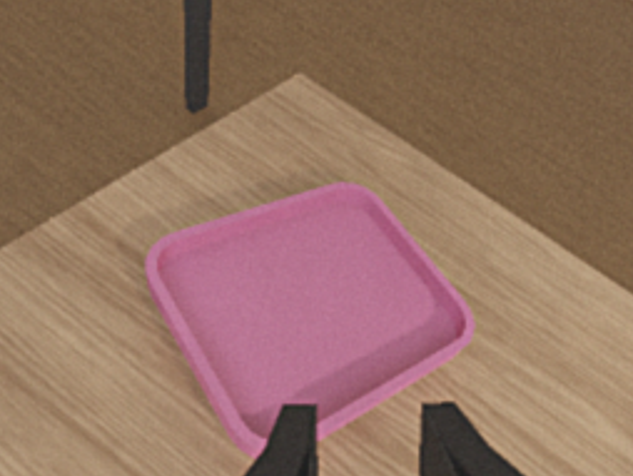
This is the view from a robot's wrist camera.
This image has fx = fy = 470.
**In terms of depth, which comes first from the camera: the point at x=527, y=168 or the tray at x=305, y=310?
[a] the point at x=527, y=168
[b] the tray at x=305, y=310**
b

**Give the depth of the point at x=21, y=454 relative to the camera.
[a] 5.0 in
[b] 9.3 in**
b

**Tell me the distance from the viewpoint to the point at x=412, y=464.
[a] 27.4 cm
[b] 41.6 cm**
a

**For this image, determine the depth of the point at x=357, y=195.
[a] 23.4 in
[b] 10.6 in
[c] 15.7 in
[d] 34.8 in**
c

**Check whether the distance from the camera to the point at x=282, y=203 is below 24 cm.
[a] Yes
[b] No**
b

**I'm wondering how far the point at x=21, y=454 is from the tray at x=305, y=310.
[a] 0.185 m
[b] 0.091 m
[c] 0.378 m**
a

